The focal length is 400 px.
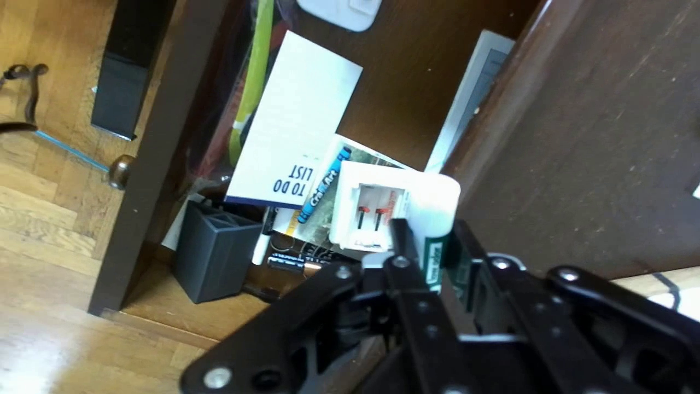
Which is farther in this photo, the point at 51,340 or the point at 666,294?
the point at 51,340

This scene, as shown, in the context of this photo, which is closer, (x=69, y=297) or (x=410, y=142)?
(x=410, y=142)

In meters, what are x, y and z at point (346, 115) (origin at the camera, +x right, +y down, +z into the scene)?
(-0.005, -0.066, 0.320)

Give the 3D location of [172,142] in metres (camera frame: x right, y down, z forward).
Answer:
(-0.111, -0.035, 0.247)

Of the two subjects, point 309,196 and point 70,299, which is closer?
point 309,196

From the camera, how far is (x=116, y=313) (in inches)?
11.53

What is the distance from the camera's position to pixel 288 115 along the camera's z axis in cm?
29.1

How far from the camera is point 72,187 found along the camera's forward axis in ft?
2.92

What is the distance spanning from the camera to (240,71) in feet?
0.84

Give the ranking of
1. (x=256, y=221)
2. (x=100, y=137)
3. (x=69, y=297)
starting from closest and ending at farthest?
(x=256, y=221) < (x=100, y=137) < (x=69, y=297)

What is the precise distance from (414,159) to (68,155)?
2.772 feet

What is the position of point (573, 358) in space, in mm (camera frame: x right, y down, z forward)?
(43, 31, 79)

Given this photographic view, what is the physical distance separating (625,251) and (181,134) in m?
0.30

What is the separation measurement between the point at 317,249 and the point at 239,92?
16.2 cm

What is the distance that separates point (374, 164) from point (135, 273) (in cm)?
20.1

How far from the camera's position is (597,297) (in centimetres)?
10.9

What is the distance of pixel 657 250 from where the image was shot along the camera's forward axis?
10.93 inches

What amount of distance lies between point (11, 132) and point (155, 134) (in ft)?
2.72

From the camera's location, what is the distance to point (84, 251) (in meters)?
0.96

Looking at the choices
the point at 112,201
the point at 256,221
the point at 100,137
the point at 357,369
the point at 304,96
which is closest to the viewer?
the point at 357,369

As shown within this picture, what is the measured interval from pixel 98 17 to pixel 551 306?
0.93 metres

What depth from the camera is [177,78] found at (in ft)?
0.77

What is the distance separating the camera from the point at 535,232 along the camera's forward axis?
260 mm
